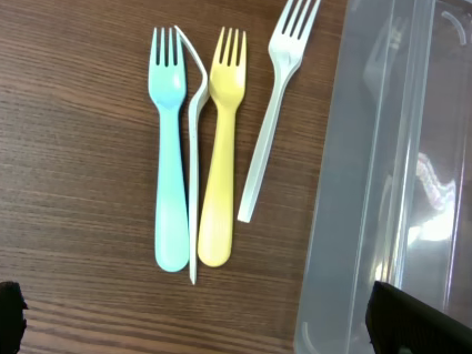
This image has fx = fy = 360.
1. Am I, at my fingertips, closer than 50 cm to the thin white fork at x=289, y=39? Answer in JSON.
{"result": true}
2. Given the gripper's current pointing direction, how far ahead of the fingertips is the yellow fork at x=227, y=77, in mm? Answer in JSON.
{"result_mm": 182}
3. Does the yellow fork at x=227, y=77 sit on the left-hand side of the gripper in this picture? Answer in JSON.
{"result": false}
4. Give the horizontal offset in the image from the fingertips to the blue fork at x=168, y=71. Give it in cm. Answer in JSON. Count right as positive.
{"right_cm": -1.9}
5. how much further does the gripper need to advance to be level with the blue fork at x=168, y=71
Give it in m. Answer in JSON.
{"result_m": 0.176}
